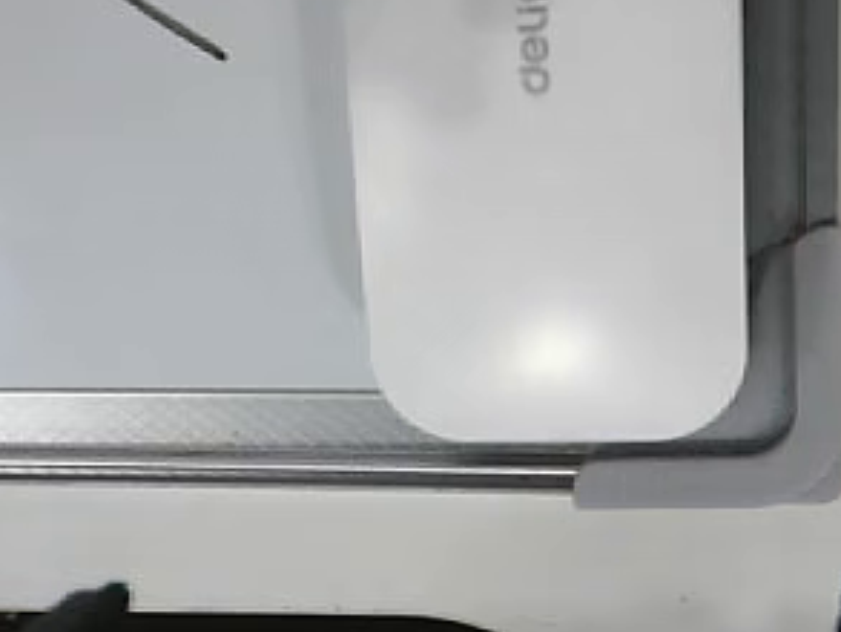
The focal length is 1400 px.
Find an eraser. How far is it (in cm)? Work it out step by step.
Pixel: (546, 113)
Endpoints: (349, 93), (742, 88)
Apparent span = sqrt((742 - 349)^2 + (93 - 88)^2) = 393 px
Real span ≈ 5.8 cm
Distance from the camera = focal length * real span / apparent span = 1400 * 5.8 / 393 = 20.7 cm
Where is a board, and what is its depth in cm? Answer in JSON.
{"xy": [231, 231], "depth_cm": 25.3}
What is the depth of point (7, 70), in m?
0.257
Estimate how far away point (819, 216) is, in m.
0.230
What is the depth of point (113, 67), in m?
0.253
